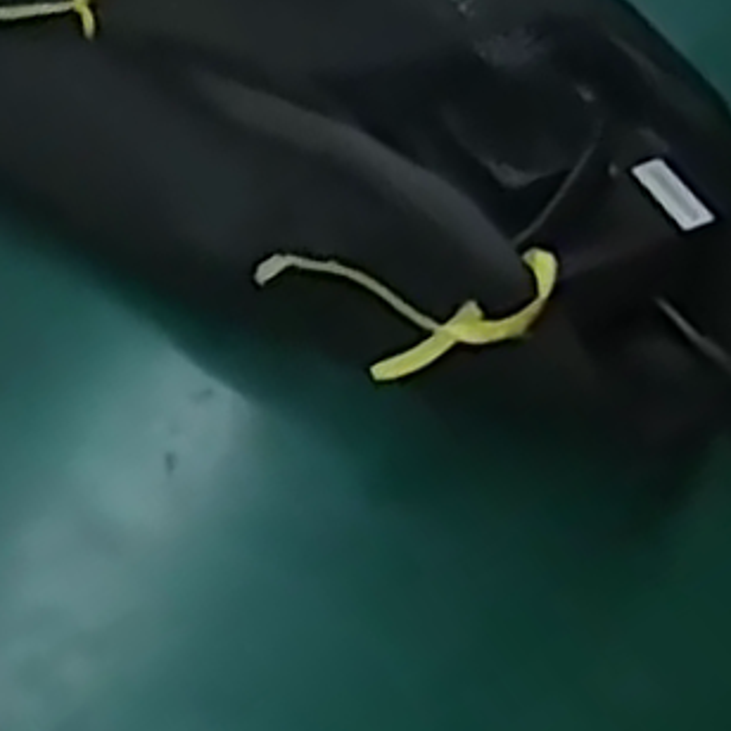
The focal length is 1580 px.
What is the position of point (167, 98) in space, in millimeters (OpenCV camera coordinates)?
(-56, -75, 441)

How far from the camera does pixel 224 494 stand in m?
0.407

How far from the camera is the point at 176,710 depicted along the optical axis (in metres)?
0.377

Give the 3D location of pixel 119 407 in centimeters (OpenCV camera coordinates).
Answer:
(-6.5, 1.1, 42.0)

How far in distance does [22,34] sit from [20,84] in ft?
0.049

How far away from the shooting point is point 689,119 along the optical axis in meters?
0.455

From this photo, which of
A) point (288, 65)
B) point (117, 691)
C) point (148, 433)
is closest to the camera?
point (117, 691)

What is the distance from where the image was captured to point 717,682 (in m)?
0.399

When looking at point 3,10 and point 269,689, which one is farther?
point 3,10

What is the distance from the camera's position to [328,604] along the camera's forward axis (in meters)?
0.398

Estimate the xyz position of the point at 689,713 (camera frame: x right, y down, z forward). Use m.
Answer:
(0.077, 0.082, 0.396)

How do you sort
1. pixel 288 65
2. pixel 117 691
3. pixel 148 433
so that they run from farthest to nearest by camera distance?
pixel 288 65
pixel 148 433
pixel 117 691

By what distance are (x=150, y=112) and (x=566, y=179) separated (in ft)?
0.384

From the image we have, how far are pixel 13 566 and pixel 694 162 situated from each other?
0.215 metres

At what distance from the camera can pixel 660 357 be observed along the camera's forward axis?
0.443 metres

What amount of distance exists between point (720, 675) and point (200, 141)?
19.2cm

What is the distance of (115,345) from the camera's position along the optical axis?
42.8cm

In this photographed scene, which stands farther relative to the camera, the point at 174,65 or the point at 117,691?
the point at 174,65

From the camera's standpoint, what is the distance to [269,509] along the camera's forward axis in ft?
1.335

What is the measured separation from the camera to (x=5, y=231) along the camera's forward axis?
0.443 meters

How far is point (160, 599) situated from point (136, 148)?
12.8 cm
